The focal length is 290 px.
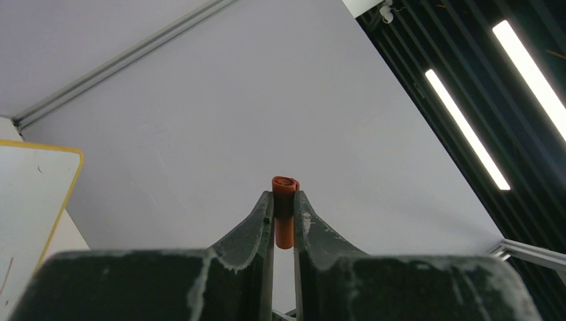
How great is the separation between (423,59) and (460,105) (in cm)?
48.0

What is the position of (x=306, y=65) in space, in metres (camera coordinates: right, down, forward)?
(0.054, -0.273, 0.820)

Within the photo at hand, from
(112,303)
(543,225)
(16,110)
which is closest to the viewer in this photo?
(112,303)

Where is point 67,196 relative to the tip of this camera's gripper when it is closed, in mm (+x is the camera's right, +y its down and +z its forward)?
(-338, 35, 293)

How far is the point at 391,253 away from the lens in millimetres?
798

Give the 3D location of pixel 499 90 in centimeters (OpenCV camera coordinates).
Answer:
(140.8, -46.9, 189.6)

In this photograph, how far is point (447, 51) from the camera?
2.113 metres

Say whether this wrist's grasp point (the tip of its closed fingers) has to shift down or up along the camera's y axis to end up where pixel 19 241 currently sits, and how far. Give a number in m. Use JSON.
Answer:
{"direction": "down", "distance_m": 0.088}

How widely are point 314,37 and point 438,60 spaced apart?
1877 mm

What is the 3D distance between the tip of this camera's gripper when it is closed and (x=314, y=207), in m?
0.662

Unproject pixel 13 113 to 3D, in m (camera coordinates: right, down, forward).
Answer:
(-0.702, -0.123, 0.733)

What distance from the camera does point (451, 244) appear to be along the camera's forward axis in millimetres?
805

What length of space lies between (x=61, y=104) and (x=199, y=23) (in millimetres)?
438

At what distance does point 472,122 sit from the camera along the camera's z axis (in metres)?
2.299

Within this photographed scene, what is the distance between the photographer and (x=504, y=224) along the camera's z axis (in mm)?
2604

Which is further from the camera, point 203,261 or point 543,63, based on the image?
point 543,63

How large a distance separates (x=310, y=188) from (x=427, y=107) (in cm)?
227.2

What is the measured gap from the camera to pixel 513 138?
1997 millimetres

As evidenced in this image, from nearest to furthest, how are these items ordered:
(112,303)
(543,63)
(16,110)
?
(112,303) → (16,110) → (543,63)

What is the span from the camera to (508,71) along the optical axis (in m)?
1.856

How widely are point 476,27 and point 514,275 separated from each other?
233.4cm

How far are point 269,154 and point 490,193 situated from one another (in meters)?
2.610

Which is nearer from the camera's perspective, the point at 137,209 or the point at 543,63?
the point at 137,209

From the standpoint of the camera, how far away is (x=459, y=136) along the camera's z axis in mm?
2498

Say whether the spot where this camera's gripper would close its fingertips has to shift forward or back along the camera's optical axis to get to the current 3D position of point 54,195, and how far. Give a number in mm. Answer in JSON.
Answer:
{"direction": "forward", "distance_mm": 262}

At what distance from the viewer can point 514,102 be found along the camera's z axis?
183.4cm
